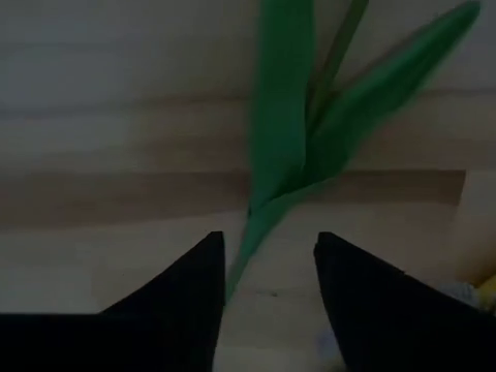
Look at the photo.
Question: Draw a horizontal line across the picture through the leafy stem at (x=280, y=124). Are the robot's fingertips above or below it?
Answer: below

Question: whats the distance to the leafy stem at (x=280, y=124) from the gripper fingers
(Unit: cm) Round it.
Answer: 4

